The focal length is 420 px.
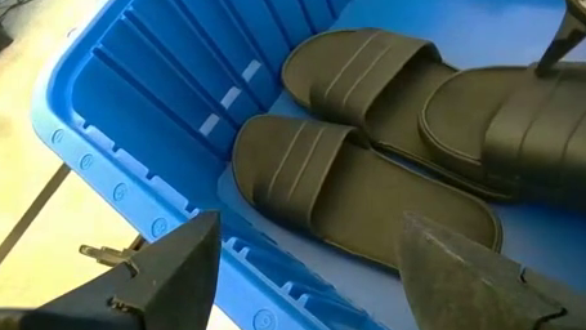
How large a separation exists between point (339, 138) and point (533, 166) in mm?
128

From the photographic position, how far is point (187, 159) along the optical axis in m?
0.363

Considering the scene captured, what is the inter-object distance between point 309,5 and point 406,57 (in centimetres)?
12.1

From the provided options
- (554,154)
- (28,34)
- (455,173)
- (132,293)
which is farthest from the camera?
(28,34)

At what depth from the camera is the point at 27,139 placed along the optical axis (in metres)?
1.822

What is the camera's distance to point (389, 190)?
329 mm

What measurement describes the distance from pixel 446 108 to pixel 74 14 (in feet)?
7.480

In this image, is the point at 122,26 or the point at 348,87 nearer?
the point at 122,26

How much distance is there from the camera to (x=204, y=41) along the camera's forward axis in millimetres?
323

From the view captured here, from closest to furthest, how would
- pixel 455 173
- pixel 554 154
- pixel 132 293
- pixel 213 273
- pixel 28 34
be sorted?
pixel 132 293 < pixel 213 273 < pixel 554 154 < pixel 455 173 < pixel 28 34

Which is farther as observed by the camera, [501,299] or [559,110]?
[559,110]

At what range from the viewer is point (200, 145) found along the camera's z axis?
1.221 feet

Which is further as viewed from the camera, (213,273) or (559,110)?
(559,110)

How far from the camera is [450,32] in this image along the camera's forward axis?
0.398 metres

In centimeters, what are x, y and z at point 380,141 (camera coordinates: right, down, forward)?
(7.1, -2.0, 34.6)

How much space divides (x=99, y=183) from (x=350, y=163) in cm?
20.1

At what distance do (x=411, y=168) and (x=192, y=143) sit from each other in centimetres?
18.7

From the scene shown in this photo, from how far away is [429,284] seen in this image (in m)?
0.087

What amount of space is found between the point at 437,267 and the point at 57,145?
8.60 inches

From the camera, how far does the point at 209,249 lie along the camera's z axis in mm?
92

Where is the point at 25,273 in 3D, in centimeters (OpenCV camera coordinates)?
(-103.7, 42.2, 153.3)

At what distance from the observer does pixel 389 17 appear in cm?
42.7

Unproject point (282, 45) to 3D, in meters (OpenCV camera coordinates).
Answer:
(-0.011, -0.114, 0.397)
